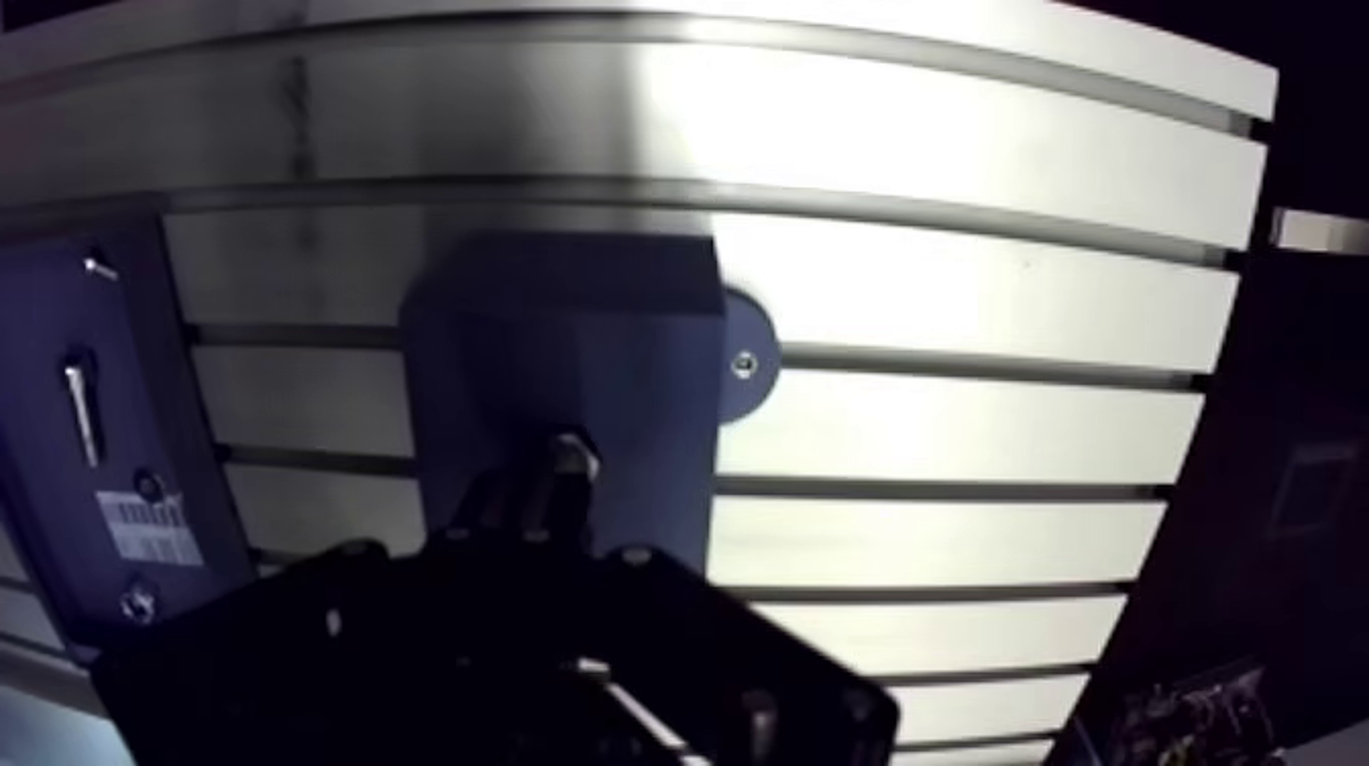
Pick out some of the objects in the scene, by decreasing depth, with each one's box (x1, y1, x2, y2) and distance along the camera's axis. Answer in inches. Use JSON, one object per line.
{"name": "blue panel with handle", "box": [0, 220, 255, 660], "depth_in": 10.6}
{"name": "blue panel with handle", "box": [401, 232, 778, 570], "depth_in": 6.8}

